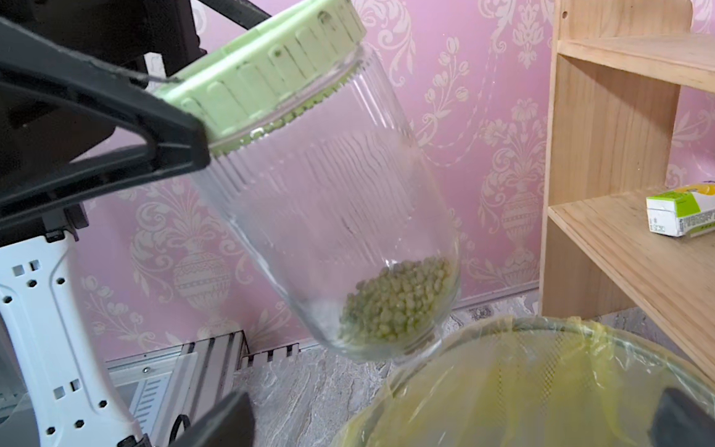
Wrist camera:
which farther the spot at pixel (281,429) or the spot at pixel (82,57) ... the spot at pixel (281,429)
which farther the spot at pixel (309,184) or the spot at pixel (151,288) ... the spot at pixel (151,288)
which farther the spot at pixel (422,229) or the spot at pixel (303,92) ... the spot at pixel (422,229)
estimated depth of the spot at pixel (34,63) ... 12.2 centimeters
